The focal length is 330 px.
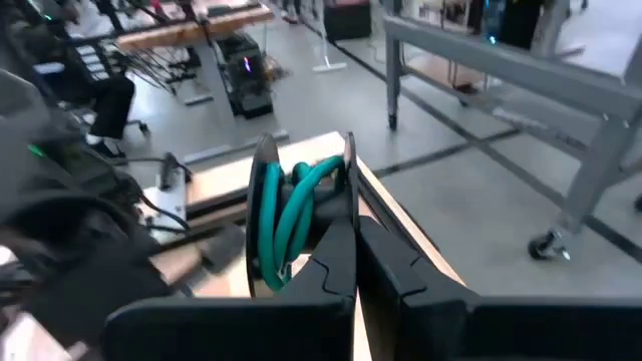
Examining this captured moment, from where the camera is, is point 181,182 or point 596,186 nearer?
point 181,182

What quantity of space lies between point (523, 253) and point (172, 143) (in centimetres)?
222.9

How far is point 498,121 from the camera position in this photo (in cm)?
207.8

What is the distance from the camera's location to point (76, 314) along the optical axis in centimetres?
16.7

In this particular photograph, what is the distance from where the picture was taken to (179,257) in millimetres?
486

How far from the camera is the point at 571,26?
3.05 metres

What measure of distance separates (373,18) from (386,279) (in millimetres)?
4501

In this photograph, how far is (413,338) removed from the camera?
0.06 m

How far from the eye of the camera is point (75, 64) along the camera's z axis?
74.63 inches

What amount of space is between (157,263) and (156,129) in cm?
237.3

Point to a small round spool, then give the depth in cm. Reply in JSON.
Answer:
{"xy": [291, 217], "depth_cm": 11.0}

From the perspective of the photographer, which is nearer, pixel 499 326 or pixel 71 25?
pixel 499 326

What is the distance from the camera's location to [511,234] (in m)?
1.38

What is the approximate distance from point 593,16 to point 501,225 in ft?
10.28

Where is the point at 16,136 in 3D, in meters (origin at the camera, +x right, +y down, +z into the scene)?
(-0.157, -0.021, 0.167)

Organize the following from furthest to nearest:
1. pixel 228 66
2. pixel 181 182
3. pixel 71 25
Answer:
pixel 228 66 > pixel 71 25 > pixel 181 182

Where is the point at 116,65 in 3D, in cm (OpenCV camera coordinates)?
(-115.6, -64.1, 184.5)

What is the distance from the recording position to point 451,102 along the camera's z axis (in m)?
2.36
